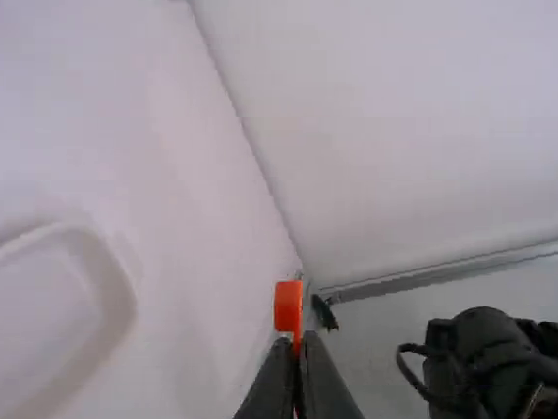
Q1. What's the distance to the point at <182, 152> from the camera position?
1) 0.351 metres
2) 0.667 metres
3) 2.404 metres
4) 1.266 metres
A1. 2

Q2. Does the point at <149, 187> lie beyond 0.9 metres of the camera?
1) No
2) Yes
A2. 1

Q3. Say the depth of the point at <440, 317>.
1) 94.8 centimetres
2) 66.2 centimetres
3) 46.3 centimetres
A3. 1

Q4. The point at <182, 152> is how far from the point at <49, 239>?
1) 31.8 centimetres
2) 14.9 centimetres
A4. 1

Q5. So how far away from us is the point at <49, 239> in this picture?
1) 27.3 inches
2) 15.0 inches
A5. 2

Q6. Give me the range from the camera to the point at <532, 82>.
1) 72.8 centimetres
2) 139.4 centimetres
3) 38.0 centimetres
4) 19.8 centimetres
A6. 1

